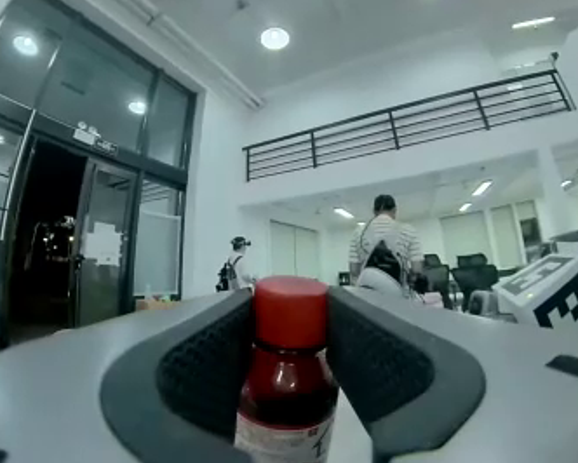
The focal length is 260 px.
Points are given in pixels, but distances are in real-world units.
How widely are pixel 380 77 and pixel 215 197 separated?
432.7 cm

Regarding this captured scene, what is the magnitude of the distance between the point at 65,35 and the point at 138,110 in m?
1.703

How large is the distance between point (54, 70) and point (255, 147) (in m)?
4.157

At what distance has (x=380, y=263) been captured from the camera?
1808 millimetres

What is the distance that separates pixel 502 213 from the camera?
7339 mm

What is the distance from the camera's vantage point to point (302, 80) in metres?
5.752

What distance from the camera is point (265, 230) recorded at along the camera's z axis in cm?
665.8

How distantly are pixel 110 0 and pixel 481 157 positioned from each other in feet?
22.082

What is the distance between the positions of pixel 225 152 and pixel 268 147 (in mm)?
998

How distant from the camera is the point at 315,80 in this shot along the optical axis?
5.554 m

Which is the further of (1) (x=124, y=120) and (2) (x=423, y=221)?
(2) (x=423, y=221)

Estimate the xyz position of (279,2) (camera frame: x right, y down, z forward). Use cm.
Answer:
(-19.7, -455.2, 401.3)

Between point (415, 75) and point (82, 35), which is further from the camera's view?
point (415, 75)

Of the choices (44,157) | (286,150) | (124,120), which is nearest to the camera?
(44,157)

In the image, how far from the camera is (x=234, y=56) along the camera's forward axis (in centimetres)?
537.8

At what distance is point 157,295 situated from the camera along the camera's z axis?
4.190 m

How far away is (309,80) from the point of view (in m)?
5.643

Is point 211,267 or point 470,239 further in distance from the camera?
point 470,239

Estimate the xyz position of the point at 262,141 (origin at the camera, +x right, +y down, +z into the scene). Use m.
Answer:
(-0.626, -2.035, 5.760)

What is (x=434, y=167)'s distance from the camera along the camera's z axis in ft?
13.633

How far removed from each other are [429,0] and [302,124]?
395.5 cm

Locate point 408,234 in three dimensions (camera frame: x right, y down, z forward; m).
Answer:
(0.929, 0.047, 1.996)

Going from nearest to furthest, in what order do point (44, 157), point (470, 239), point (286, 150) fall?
point (44, 157) → point (286, 150) → point (470, 239)
